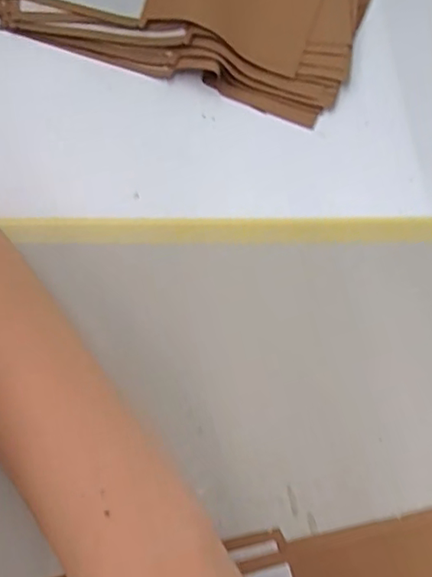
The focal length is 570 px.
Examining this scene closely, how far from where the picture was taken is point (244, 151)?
361 millimetres

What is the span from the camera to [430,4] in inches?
15.45

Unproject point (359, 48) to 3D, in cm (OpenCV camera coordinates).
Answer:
(9.0, -15.3, 37.1)

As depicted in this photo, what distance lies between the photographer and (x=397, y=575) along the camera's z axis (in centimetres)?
26.2

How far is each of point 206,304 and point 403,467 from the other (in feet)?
0.397

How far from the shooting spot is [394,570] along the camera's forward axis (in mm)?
262

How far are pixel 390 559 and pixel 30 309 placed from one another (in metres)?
0.189

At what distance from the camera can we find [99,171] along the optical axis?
36.8 centimetres

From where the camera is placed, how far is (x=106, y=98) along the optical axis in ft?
1.176

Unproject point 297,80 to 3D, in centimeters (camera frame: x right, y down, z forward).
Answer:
(4.9, -12.9, 35.8)

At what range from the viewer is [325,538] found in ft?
0.861

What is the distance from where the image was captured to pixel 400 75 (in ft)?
1.201

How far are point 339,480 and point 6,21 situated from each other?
0.335 meters

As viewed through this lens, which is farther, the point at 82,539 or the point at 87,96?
the point at 87,96

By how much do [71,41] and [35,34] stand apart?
0.082ft

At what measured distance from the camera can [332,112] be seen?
356 millimetres

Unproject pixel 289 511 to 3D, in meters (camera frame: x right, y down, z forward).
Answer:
(0.032, 0.100, 0.266)

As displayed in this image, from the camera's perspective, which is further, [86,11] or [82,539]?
[86,11]

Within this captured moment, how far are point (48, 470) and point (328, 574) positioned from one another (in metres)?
0.136

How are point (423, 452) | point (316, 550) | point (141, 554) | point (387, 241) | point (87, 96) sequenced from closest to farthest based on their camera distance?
point (141, 554) → point (316, 550) → point (423, 452) → point (387, 241) → point (87, 96)

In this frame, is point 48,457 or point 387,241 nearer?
point 48,457

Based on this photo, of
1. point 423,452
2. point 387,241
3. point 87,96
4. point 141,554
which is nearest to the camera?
point 141,554

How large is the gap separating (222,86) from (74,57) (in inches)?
3.86
